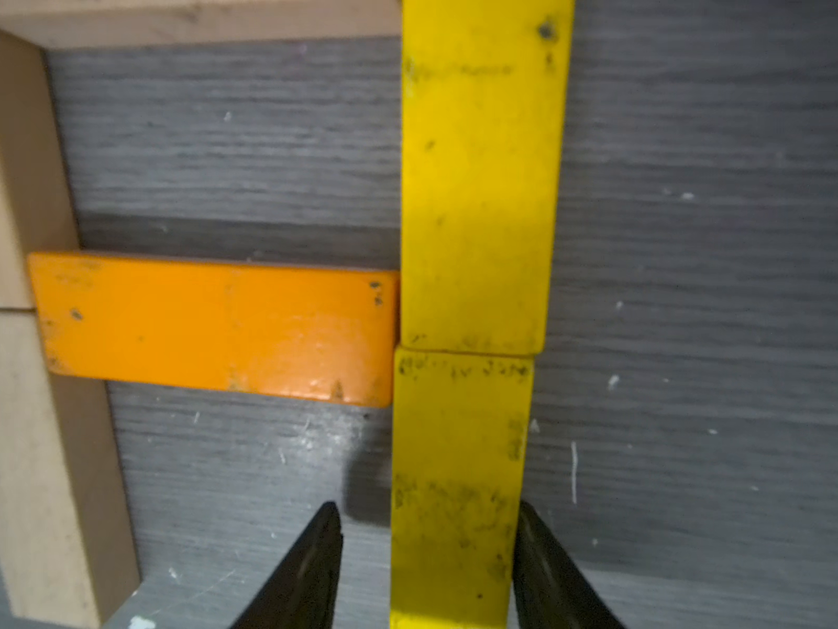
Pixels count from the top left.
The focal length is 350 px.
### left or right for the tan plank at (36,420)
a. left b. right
a. left

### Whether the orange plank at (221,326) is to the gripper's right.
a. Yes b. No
b. No

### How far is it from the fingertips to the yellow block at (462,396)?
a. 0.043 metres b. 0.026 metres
a. 0.043 metres

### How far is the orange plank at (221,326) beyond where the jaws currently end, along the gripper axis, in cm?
0.7 centimetres

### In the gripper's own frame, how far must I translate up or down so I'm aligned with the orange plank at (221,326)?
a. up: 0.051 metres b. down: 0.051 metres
a. up: 0.051 metres

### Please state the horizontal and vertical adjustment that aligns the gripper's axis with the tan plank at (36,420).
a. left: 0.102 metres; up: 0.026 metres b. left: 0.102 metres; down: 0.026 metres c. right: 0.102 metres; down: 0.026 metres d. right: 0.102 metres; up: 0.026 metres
a. left: 0.102 metres; up: 0.026 metres

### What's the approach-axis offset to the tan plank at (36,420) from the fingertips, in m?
0.005 metres

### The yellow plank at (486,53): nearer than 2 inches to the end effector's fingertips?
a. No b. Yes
a. No

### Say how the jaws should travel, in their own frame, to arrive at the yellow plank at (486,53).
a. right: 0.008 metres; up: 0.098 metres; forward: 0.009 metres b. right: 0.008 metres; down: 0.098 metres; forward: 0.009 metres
a. right: 0.008 metres; up: 0.098 metres; forward: 0.009 metres

